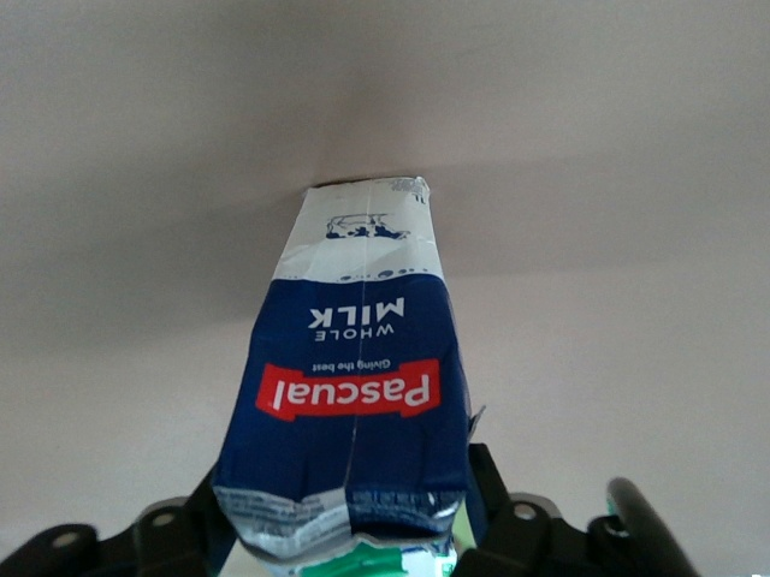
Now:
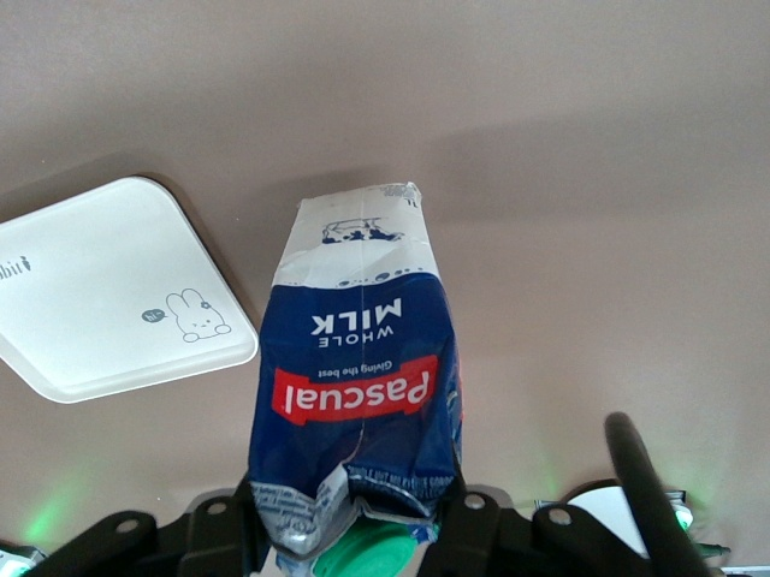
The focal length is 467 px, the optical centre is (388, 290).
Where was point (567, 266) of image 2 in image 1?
[226, 320]
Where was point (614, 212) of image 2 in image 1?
[257, 261]
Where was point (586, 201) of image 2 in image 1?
[217, 248]
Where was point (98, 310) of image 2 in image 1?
out of view
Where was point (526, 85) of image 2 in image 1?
[74, 101]
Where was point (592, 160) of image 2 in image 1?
[204, 200]
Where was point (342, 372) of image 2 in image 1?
moved
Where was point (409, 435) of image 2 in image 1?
moved
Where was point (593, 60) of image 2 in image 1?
[151, 72]
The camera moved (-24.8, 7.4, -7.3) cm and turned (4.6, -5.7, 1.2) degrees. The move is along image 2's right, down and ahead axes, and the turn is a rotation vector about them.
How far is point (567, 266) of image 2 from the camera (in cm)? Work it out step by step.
Same point in image 1: (226, 320)
Lens distortion: small
Corrected for the turn = (226, 320) rotated by (-4.6, 5.7, -1.2) degrees = (276, 359)
Disparity in x = 276 - 567 = -291 px
Pixels from centre = 276 - 388 = -112 px
Depth = (focal length × move right - pixels from centre × move ahead) / disparity = (467 × (-24.8) - (-112) × (-7.3)) / (-291) = (-11581.6 - 817.6) / (-291) = -12399.2 / (-291) = 42.6 cm
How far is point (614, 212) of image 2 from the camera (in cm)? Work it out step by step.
Same point in image 1: (257, 261)
Lens distortion: small
Corrected for the turn = (257, 261) rotated by (-4.6, 5.7, -1.2) degrees = (306, 301)
Disparity in x = 306 - 614 = -308 px
Pixels from centre = 306 - 388 = -82 px
Depth = (focal length × move right - pixels from centre × move ahead) / disparity = (467 × (-24.8) - (-82) × (-7.3)) / (-308) = (-11581.6 - 598.6) / (-308) = -12180.2 / (-308) = 39.5 cm
